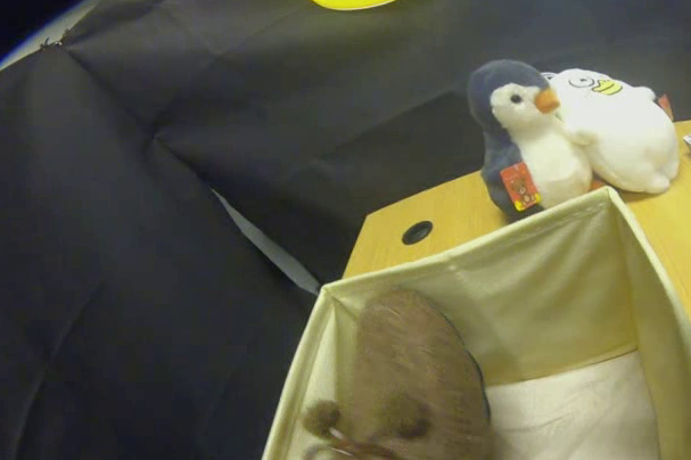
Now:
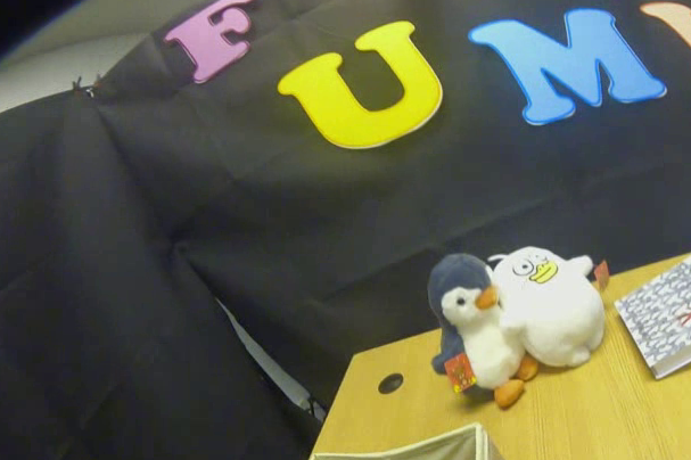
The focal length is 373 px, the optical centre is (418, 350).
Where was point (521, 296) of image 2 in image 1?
[585, 107]
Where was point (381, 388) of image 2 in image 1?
[406, 239]
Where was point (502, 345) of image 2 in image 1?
[570, 156]
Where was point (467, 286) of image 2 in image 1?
[521, 83]
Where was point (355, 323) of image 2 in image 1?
[366, 181]
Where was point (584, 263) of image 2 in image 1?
[645, 92]
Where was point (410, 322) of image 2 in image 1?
[433, 173]
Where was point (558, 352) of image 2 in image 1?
[637, 171]
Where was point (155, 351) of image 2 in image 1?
[135, 247]
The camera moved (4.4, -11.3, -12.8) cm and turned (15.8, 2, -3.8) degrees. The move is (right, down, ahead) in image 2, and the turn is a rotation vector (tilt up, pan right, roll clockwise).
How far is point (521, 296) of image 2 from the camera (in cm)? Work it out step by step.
Match in image 1: (585, 107)
Lens distortion: too large to triangulate
Estimated depth ~ 48.4 cm
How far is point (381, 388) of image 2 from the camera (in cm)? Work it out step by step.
Match in image 1: (406, 239)
Lens distortion: too large to triangulate
Estimated depth ~ 71.5 cm
